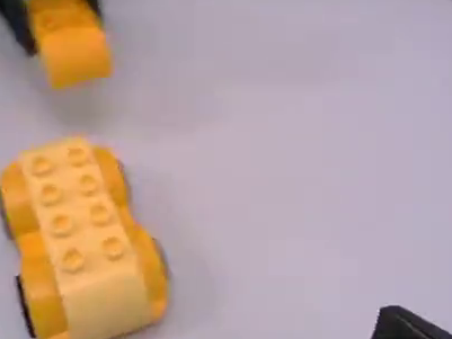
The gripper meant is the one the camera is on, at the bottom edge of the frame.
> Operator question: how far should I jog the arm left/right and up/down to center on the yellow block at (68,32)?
0.046 m to the left, 0.041 m up
